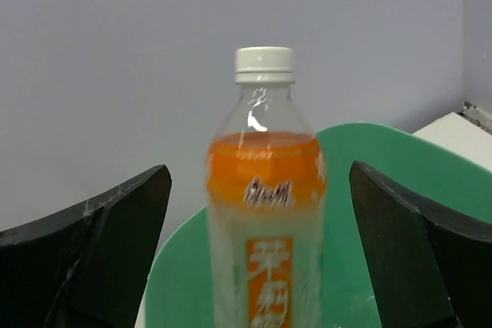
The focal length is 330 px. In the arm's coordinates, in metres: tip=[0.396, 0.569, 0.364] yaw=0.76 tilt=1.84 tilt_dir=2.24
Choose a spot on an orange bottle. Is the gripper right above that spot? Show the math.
Orange bottle: at (268, 193)
Where the gripper would land: (259, 171)
Error right in the image ~ 0.002 m
Error up in the image ~ -0.007 m
Image right, in the arm's axes = (cos(yaw), sin(yaw)) = (cos(0.76), sin(0.76)) = (0.725, 0.689)
Image up, in the arm's axes = (-sin(yaw), cos(yaw)) = (-0.689, 0.725)
Move = error right * image right + error up * image up = 0.002 * (0.725, 0.689) + (-0.007) * (-0.689, 0.725) = (0.006, -0.004) m
Goal = tip + move = (0.396, 0.569) + (0.006, -0.004) = (0.402, 0.565) m
Length of the move = sqrt(0.006**2 + (-0.004)**2) = 0.007 m
Lined up (within 0.02 m)? 0.007 < 0.02, so yes
